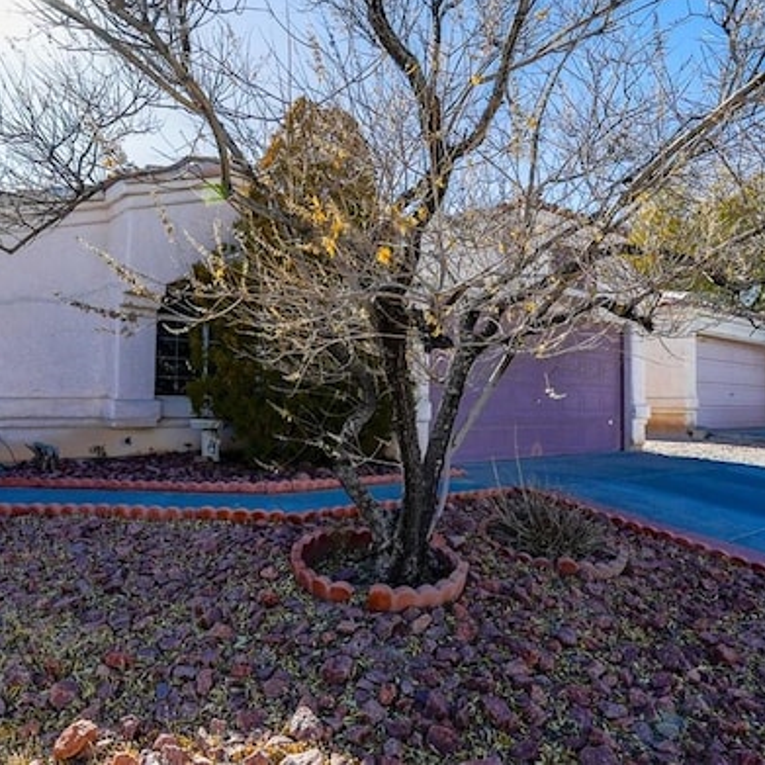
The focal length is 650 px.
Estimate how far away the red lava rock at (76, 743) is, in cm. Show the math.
Edges: (91, 720), (61, 762)
Real size ≈ 23.5 cm
Apparent size = √((91 − 61)² + (762 − 720)²) = 52 px
Distance from the camera = focal length × real size / apparent size = 650 × 23.5 / 52 = 293.8 cm
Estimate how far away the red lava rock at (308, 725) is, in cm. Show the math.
Edges: (285, 727), (325, 727)
Real size ≈ 19.5 cm
Apparent size = 325 − 285 = 40 px
Distance from the camera = focal length × real size / apparent size = 650 × 19.5 / 40 = 316.9 cm
